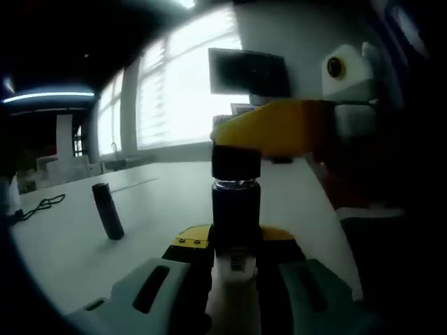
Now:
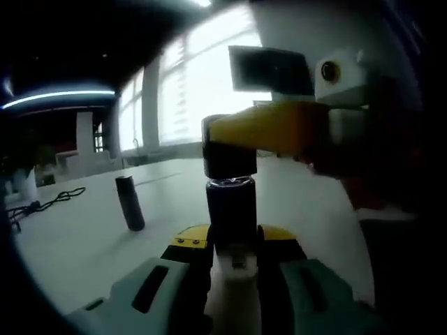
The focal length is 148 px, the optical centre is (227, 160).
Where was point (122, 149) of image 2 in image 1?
[101, 154]
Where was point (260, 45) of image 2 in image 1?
[240, 47]
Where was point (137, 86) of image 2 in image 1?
[116, 88]
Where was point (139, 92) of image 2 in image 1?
[118, 94]
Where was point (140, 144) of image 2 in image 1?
[119, 148]
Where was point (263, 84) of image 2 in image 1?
[241, 86]
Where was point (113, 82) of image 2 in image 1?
[93, 84]
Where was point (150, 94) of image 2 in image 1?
[129, 96]
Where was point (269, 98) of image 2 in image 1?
[247, 101]
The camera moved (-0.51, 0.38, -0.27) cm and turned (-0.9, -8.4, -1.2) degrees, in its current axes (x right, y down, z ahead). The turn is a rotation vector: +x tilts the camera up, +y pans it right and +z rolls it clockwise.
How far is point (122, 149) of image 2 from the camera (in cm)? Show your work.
Same point in image 1: (101, 154)
Lens distortion: too large to triangulate
Depth: about 319.3 cm
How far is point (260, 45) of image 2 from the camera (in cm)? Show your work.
Same point in image 1: (240, 47)
Lens distortion: too large to triangulate
Depth: about 112.4 cm
